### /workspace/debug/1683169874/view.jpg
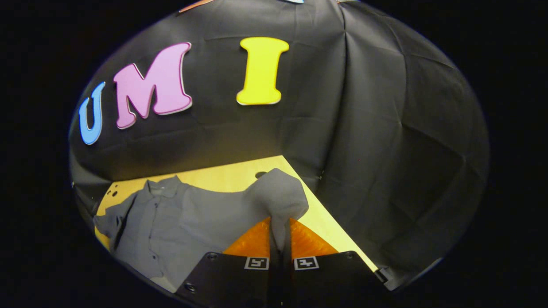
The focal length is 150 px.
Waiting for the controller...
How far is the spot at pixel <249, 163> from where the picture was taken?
0.634 metres
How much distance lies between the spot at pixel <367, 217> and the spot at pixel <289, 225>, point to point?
0.660 metres
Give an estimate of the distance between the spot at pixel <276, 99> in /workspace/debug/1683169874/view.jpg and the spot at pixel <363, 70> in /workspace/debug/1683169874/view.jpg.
0.424 metres
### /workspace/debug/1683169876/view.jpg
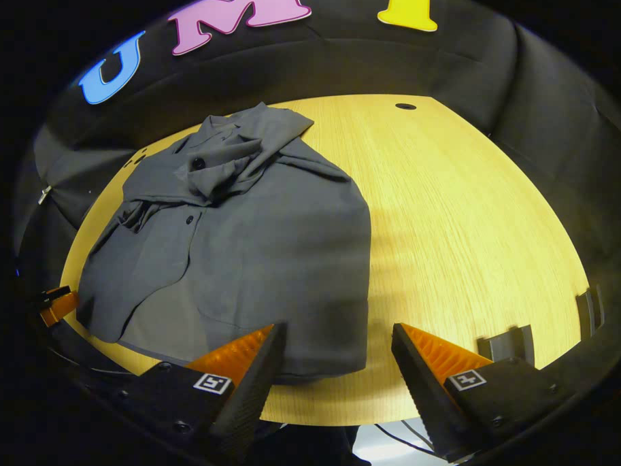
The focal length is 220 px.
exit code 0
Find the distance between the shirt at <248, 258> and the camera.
0.214 metres
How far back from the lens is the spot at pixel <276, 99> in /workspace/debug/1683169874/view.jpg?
0.487 metres
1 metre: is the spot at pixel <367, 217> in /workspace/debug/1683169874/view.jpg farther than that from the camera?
No
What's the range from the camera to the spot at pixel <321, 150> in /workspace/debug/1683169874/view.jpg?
0.648 metres
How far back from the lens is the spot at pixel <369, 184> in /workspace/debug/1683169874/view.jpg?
0.503 metres
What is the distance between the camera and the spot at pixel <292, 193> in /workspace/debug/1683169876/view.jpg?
0.268 metres
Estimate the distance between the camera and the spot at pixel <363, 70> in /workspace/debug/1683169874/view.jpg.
0.418 metres
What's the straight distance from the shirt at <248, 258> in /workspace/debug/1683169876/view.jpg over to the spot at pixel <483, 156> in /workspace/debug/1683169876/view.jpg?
0.400 metres
